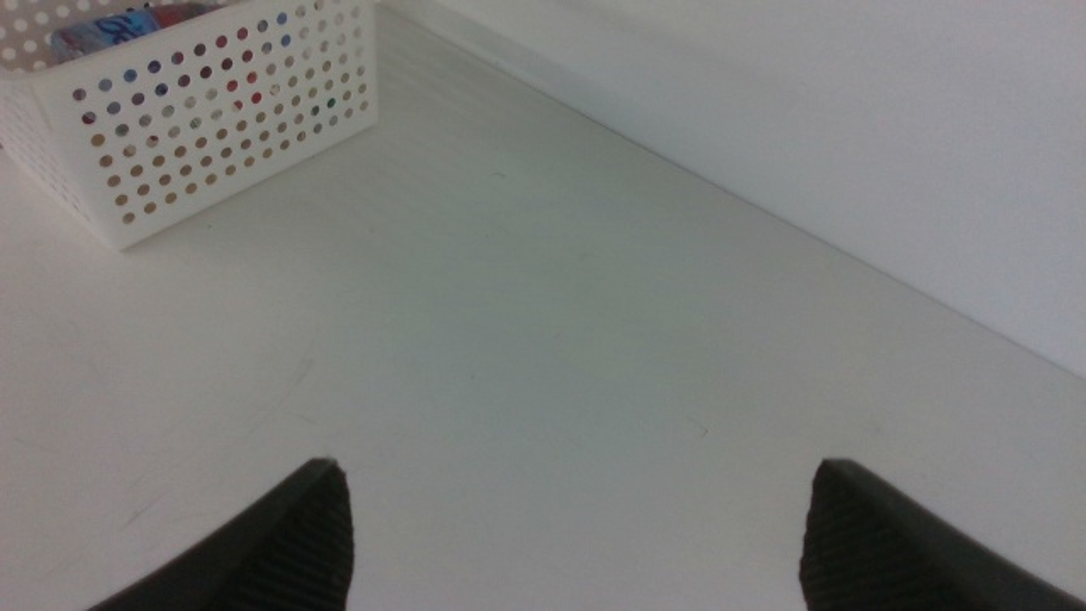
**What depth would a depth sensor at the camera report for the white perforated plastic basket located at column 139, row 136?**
47.5 centimetres

